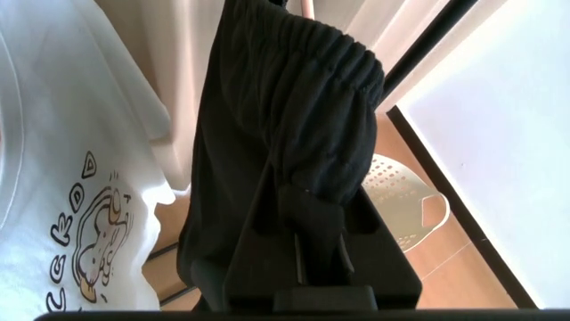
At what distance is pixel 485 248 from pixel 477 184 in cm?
33.4

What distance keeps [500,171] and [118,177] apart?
4.747 feet

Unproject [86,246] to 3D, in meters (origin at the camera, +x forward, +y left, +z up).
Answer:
(0.342, 0.233, -0.102)

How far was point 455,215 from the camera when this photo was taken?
1.51 metres

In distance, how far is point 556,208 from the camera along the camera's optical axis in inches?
43.83

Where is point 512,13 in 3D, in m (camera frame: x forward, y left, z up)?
(1.038, -0.825, 0.527)

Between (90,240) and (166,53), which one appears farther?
(166,53)

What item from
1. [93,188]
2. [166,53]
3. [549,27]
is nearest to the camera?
[93,188]

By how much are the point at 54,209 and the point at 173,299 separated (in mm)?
884

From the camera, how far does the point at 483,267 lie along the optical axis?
1.43 m

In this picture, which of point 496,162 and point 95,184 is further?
point 496,162

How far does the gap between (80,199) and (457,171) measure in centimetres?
156.2

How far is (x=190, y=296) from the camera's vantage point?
3.396ft

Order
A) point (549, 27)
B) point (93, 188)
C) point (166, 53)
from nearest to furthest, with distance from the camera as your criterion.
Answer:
point (93, 188) < point (166, 53) < point (549, 27)

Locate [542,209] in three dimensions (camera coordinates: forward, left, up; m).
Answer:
(1.155, -1.041, -0.195)

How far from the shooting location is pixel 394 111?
1.64 meters

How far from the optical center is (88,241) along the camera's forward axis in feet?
1.13

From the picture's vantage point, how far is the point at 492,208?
1.34m

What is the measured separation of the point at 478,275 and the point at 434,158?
60.4 centimetres

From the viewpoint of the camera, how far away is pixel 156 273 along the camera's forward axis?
1.05 meters

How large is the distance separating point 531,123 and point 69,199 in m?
1.42

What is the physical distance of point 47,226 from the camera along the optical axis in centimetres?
26.5

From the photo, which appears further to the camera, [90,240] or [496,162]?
[496,162]
